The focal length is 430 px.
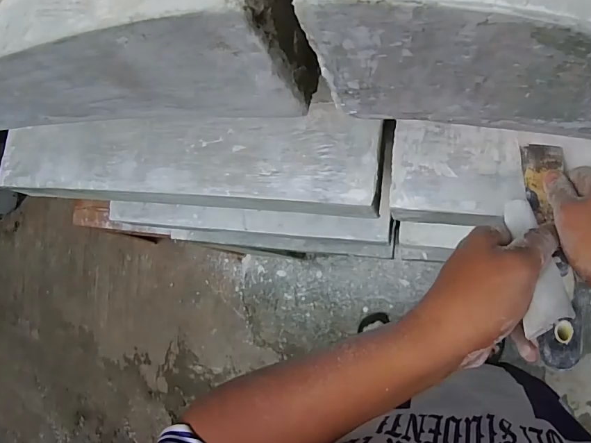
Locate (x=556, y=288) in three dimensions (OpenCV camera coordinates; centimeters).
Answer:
(15.8, 4.2, 22.4)

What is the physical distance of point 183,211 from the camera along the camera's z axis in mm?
725

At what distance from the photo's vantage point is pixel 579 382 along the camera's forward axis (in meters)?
1.154

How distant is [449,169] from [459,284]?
5.12 inches

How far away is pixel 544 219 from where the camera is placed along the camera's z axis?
0.278 metres

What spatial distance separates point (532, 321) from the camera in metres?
0.223

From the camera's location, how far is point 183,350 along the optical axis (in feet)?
5.322

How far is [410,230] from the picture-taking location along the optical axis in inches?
24.08

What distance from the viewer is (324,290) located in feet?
4.725

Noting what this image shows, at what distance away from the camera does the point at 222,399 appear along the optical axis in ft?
1.023

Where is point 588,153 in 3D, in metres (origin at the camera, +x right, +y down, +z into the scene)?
(0.250, -0.063, 0.304)

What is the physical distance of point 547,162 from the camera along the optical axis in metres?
0.305

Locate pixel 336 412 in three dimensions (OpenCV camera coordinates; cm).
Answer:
(2.2, 12.6, 26.5)
